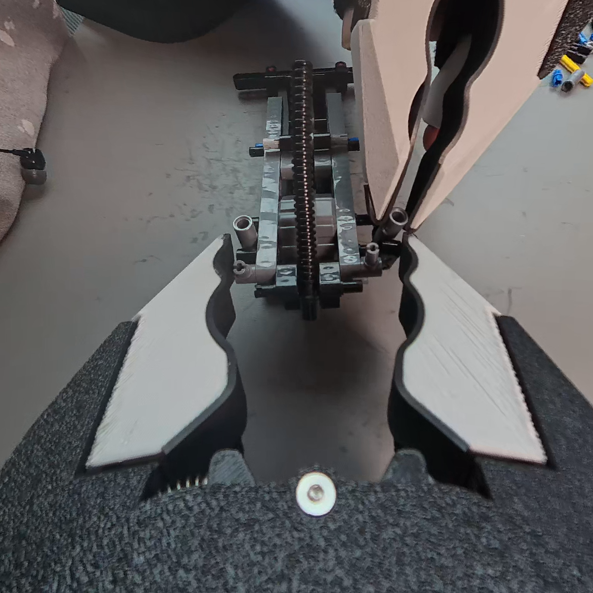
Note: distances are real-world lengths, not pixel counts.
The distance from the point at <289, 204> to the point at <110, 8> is 0.28 m.
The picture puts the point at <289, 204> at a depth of 0.15 m.
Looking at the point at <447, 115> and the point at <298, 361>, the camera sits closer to the point at <447, 115>.
